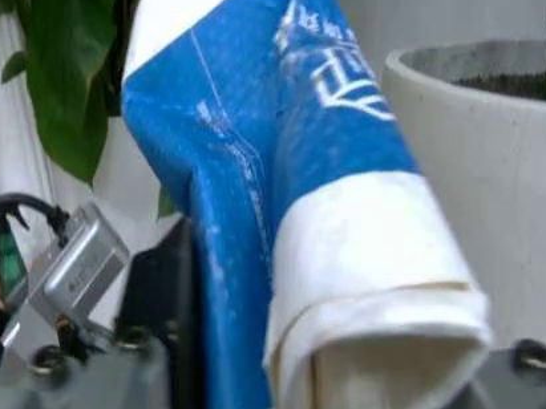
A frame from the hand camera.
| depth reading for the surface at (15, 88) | 967 mm |
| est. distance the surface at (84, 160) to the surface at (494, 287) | 565 mm |
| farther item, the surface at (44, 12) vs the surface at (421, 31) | The surface at (421, 31) |
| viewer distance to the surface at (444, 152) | 375 mm |
